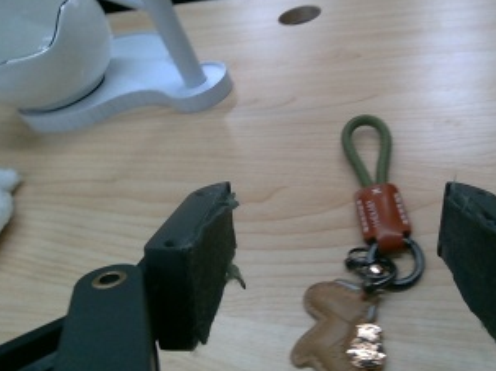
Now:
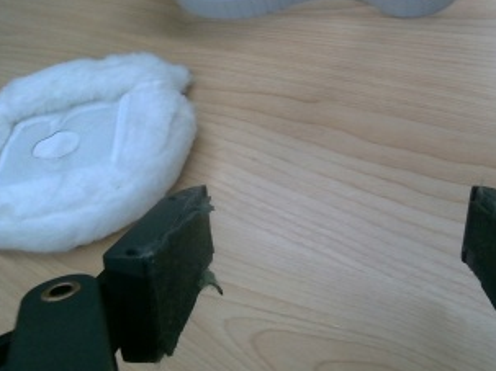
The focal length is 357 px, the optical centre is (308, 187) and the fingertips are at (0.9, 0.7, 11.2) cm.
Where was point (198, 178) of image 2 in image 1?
[8, 254]
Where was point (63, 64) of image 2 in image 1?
out of view
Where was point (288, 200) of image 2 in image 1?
[76, 256]
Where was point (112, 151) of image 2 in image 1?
out of view
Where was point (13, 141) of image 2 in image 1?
out of view
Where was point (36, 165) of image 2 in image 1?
out of view
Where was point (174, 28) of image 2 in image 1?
[18, 143]
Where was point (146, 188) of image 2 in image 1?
out of view
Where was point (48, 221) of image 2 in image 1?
out of view
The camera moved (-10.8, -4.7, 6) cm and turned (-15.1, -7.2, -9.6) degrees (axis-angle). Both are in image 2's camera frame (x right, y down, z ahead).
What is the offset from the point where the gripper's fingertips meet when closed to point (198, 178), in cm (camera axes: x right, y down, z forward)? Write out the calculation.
Match in image 1: (8, 254)
Lens distortion: small
Without the rotation = (8, 254) rotated by (15.1, 7.2, 9.6) degrees = (78, 115)
Disparity in x = 78 − 198 = -120 px
Pixels from centre = 78 − 308 = -230 px
Depth = (focal length × move right − pixels from centre × move ahead) ÷ disparity = (357 × (-10.8) − (-230) × 6) ÷ (-120) = (-3855.6 − (-1380)) ÷ (-120) = -2475.6 ÷ (-120) = 20.6 cm
Right of the camera = (x − centre x) × depth ÷ focal length = (198 − 308) × 20.6 ÷ 357 = -6.3 cm
Down from the camera = (y − centre y) × depth ÷ focal length = (178 − 187) × 20.6 ÷ 357 = -0.5 cm
From the fingertips = (right, down, depth) − fingertips = (-6.3, -0.5, 20.6) − (0.9, 0.7, 11.2) = (-7.2, -1.2, 9.4) cm
Between the fingers? no
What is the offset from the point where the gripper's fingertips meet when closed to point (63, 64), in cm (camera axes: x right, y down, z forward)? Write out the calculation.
Match in image 1: out of view, so can't triangulate
Depth by eye ≈ 22.0 cm
Right of the camera ≈ -15.3 cm
Down from the camera ≈ -7.7 cm
From the fingertips = (right, down, depth) − fingertips = (-15.3, -7.7, 22.0) − (0.9, 0.7, 11.2) = (-16.2, -8.4, 10.8) cm
Between the fingers? no
